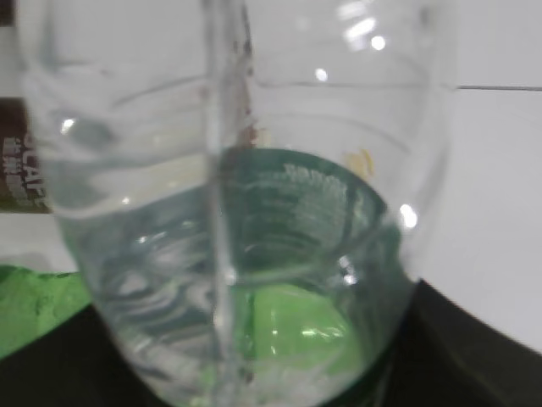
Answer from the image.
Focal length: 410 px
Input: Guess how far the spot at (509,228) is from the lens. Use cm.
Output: Approximately 29.2 centimetres
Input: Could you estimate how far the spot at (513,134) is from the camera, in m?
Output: Approximately 0.296 metres
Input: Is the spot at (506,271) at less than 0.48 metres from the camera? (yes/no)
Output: Yes
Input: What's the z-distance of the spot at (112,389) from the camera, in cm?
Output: Approximately 7.7 centimetres
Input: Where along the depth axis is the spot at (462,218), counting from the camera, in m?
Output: Approximately 0.296 metres
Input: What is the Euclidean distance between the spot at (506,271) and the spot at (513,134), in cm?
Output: Approximately 9.6 centimetres
